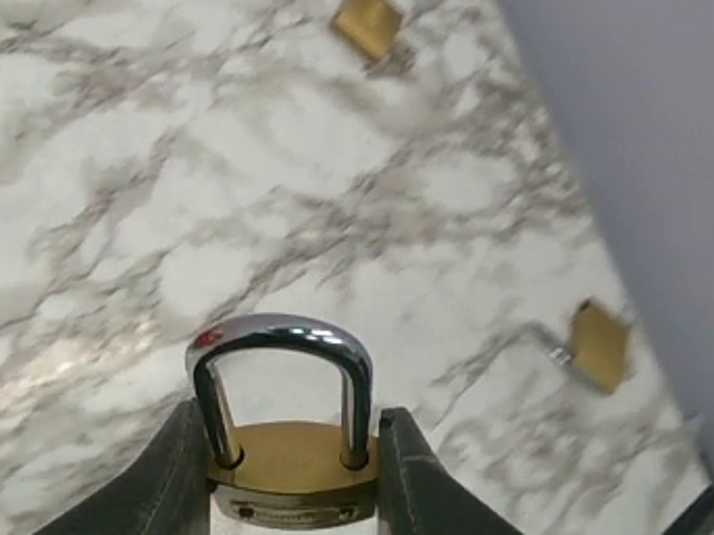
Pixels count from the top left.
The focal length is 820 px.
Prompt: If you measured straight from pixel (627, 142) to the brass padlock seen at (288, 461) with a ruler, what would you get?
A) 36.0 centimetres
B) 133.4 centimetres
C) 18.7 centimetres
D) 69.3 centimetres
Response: D)

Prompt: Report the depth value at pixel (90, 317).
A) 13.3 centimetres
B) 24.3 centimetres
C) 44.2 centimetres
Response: C)

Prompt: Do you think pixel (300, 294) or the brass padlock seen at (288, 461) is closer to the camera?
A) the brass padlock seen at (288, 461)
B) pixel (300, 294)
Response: A)

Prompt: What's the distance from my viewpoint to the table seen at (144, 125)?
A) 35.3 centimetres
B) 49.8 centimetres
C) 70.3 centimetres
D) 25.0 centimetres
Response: B)

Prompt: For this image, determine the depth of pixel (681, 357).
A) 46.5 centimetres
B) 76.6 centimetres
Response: B)

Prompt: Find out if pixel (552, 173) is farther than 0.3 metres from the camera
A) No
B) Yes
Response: B)

